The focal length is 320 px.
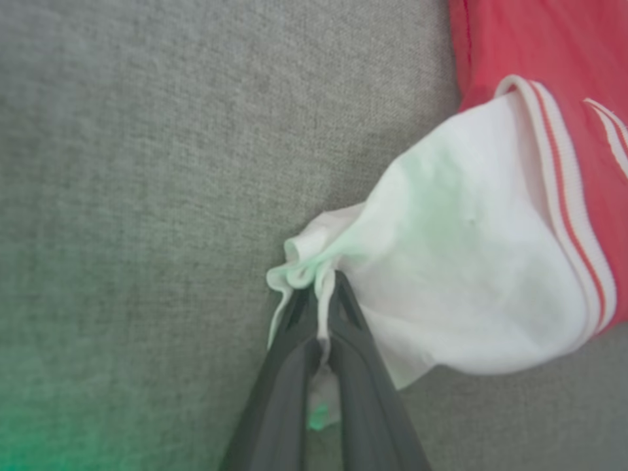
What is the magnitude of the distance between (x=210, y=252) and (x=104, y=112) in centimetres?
3.6

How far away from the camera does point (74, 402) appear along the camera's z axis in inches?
2.36

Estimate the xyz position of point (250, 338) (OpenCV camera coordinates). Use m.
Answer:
(-0.014, 0.023, 0.074)

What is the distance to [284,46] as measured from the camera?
8.3cm

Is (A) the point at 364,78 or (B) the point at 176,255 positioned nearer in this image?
(B) the point at 176,255

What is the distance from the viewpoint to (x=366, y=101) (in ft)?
0.300

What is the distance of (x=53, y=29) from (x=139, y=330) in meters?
0.063

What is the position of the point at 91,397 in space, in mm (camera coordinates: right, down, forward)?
(-42, 30, 61)

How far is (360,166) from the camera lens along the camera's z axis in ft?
0.297

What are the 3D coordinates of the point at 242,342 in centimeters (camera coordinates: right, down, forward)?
(-1.6, 2.4, 7.3)

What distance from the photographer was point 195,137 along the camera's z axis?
2.83 inches

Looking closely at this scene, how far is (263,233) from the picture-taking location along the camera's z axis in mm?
76

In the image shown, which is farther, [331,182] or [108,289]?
[331,182]

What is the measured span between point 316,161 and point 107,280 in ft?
0.174

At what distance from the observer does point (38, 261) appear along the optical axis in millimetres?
59

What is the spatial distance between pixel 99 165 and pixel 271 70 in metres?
0.045

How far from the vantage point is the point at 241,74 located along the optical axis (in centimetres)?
7.7

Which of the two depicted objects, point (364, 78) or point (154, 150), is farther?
point (364, 78)

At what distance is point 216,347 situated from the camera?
0.070 meters

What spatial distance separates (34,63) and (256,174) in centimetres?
4.8

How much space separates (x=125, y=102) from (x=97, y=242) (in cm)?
3.0
